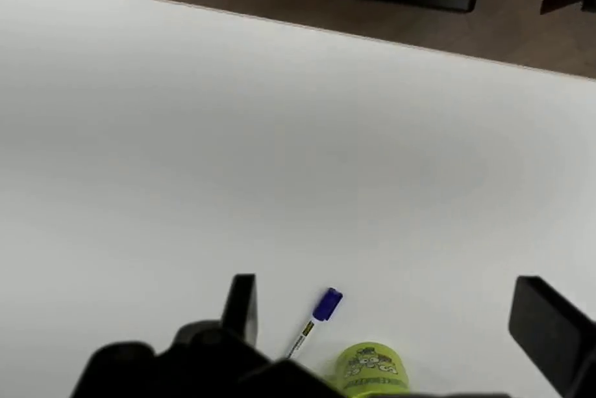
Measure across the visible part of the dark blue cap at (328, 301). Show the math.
Actual size ≈ 3.9 cm
Edge pixels: (317, 319), (336, 291)
Size in the image = √((336 - 317)² + (319 - 291)²) = 34 px
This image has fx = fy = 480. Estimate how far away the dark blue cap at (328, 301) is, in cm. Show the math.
Distance = focal length · actual size / size in the image = 480 · 3.9 / 34 = 55.1 cm
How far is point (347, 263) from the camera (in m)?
0.53
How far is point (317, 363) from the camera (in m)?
0.57
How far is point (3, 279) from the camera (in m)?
0.56
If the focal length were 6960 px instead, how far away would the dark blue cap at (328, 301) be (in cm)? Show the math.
Distance = focal length · actual size / size in the image = 6960 · 3.9 / 34 = 798.4 cm
